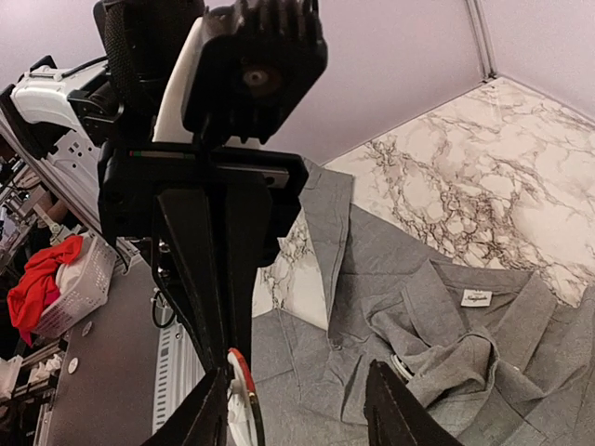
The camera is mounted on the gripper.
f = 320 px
Question: Please report how much more distance separates the camera from the spot at pixel <456, 419> than from the spot at pixel <200, 269>. (Unit: inches) No need to be exact.
Answer: 2 inches

Question: Please give distance of the spot at pixel <209, 421> from the spot at pixel <150, 422>. (Unit: inches) No need to be exact.
Answer: 17 inches

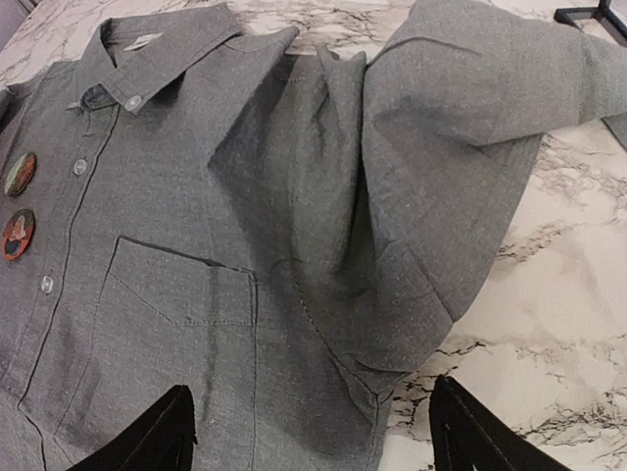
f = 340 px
Question: Please give distance of the spot at pixel <303, 342> from the spot at pixel <340, 294>. (Unit: inches) No need to be exact.
Answer: 1 inch

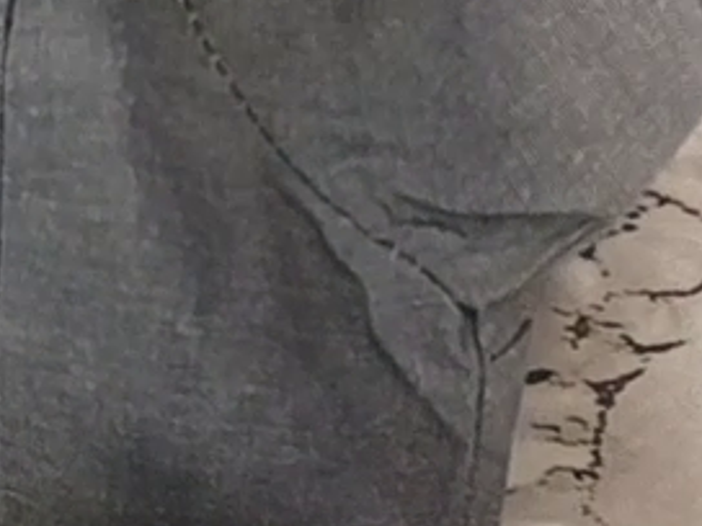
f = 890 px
Question: Please give distance of the spot at pixel <282, 143> from the spot at pixel <695, 241>. (Unit: inches) No need to be exact.
Answer: 2 inches

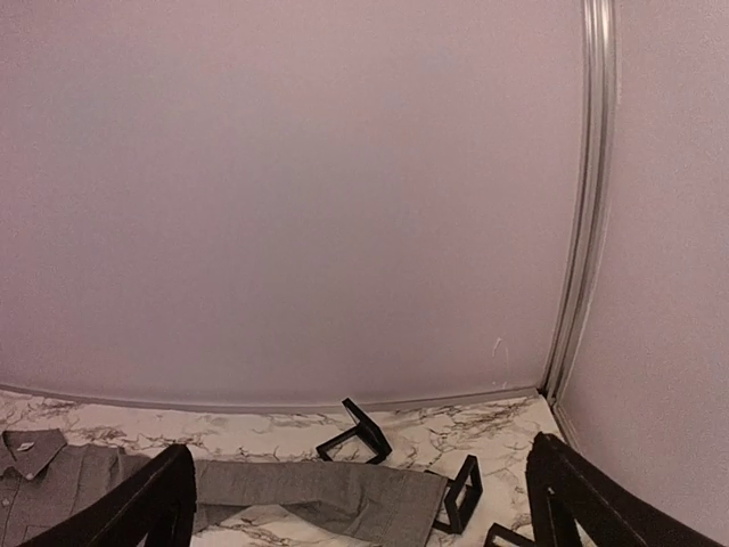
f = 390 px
Question: Please give distance of the spot at pixel <385, 397> from the spot at pixel <611, 292>. (Unit: inches) No need to be exact.
Answer: 14 inches

